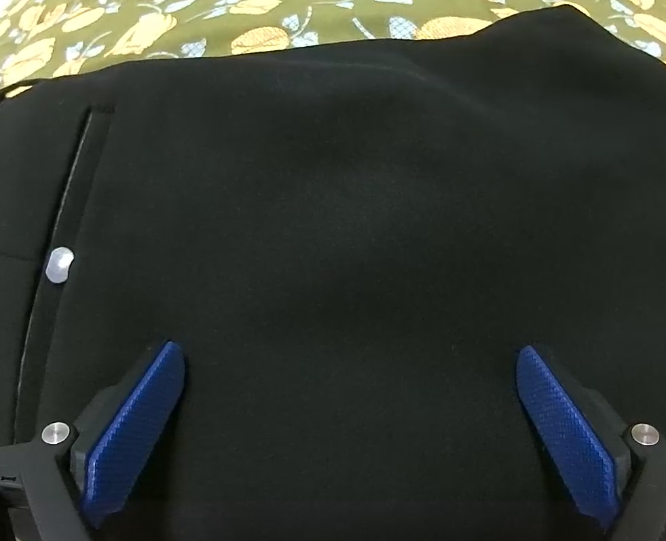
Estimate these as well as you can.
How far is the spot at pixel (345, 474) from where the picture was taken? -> Approx. 9.3 cm.
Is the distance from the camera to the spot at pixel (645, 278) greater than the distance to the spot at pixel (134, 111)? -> No.
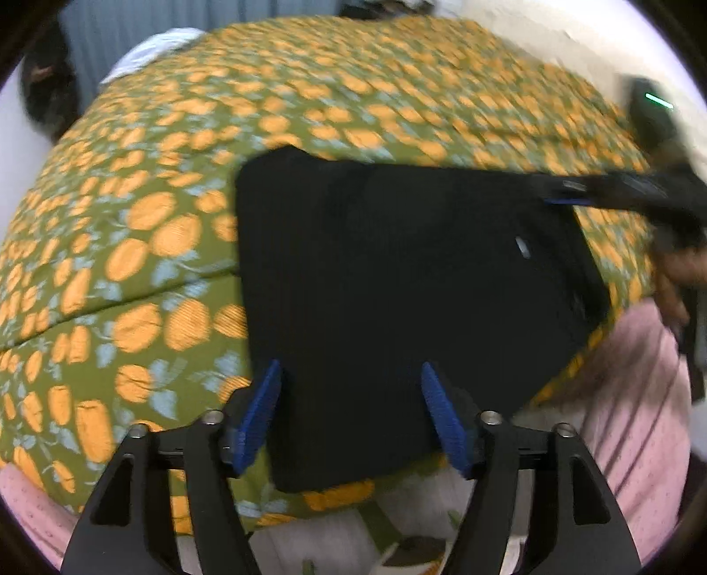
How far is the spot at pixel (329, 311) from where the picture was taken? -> Approx. 16.7 cm.
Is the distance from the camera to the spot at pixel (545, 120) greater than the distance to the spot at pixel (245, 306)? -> Yes.
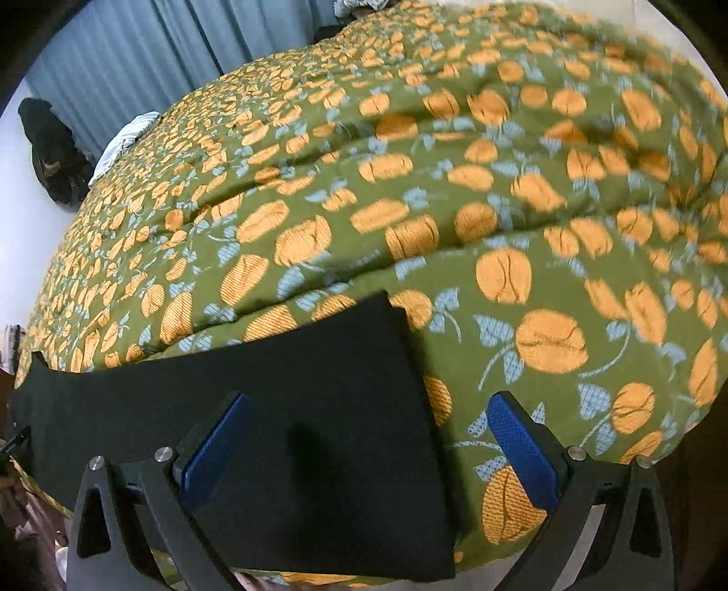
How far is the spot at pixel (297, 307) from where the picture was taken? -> Approx. 17.4 cm.
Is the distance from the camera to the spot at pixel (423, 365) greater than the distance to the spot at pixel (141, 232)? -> No.
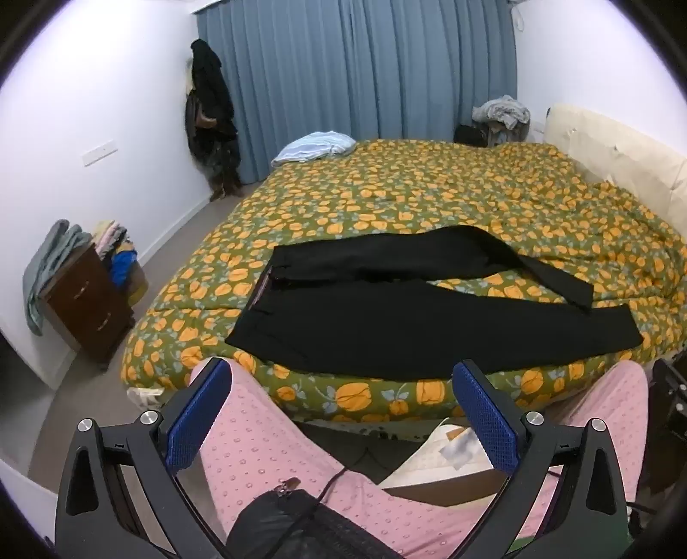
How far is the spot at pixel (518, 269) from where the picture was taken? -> Approx. 55.8 cm.
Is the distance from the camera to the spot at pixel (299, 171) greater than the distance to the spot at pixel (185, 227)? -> No.
